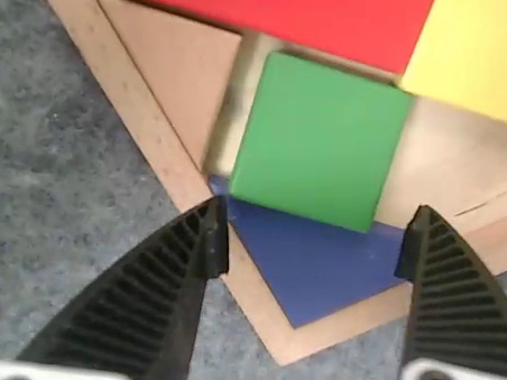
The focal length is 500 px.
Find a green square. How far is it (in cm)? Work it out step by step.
Position in the image: (323, 129)
Edges: (298, 215), (341, 72)
Size in pixels = sqrt((341 - 298)^2 + (215 - 72)^2) = 149 px
Physical size ≈ 3.7 cm
Depth = focal length * physical size / size in pixels = 500 * 3.7 / 149 = 12.4 cm
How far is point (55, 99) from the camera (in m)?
0.128
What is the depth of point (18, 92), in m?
0.127
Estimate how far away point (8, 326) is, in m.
0.147
